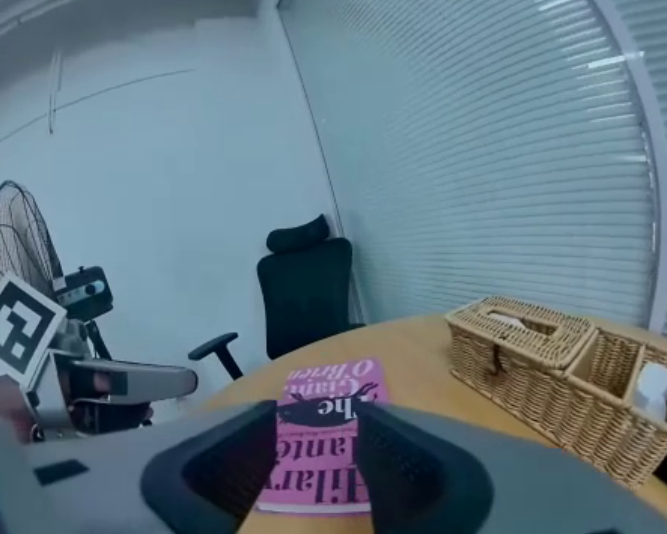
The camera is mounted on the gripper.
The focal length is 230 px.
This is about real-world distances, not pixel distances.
pixel [270, 205] distance from pixel [146, 146] - 0.707 m
the pink book depth estimate - 0.201 m
camera range to pixel [297, 86] - 1.006 m
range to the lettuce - not in this picture
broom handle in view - no
